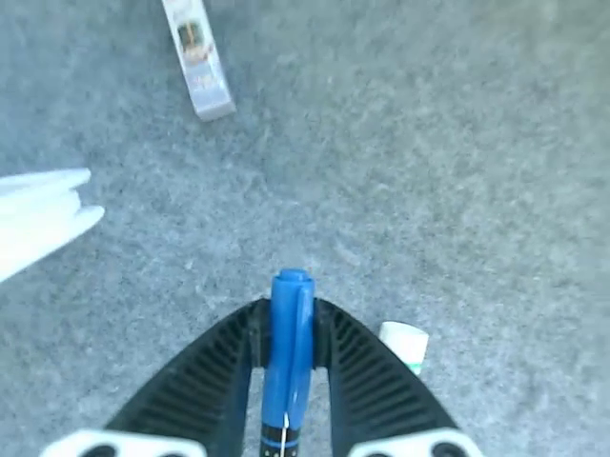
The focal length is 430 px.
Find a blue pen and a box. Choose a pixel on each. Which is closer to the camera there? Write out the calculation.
Blue pen: at (291, 352), depth ≈ 12.2 cm
Box: at (197, 60), depth ≈ 18.1 cm
Comparison: 12.2 < 18.1
Closer: blue pen
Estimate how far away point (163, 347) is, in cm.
19.4
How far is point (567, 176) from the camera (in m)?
0.190
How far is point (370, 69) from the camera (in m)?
0.191
